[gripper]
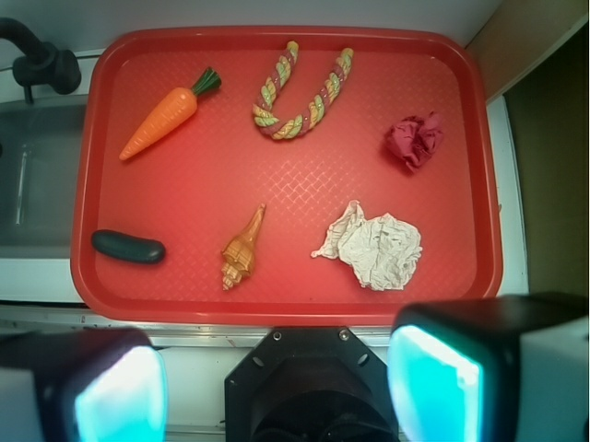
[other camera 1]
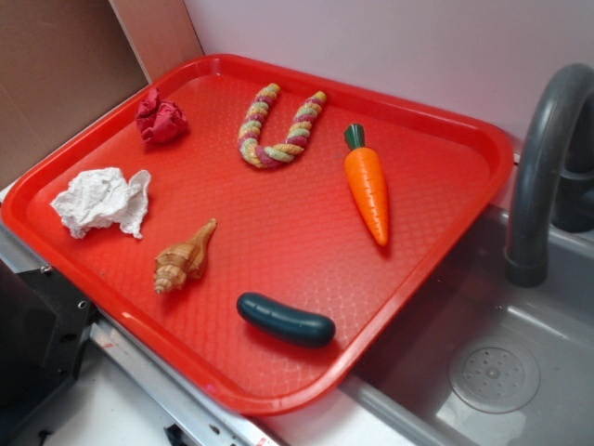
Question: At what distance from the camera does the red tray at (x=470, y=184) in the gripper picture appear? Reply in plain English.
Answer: Its depth is about 29.6 centimetres.

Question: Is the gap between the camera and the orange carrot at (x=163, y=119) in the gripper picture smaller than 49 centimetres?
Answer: Yes.

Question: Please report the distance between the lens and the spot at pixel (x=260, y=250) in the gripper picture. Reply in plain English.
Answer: Maybe 28.6 centimetres.

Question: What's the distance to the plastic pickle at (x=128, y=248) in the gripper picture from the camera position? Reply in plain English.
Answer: Looks like 26.9 centimetres.

